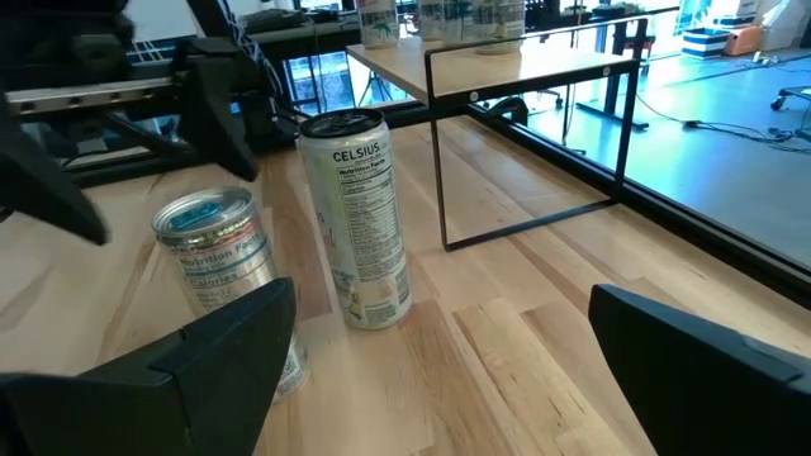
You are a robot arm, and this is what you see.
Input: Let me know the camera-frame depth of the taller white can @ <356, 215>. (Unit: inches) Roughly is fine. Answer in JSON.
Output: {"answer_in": 10}
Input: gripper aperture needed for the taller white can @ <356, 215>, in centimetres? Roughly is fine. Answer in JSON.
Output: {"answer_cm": 5}
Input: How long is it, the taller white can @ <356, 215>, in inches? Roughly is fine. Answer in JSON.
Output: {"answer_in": 6}
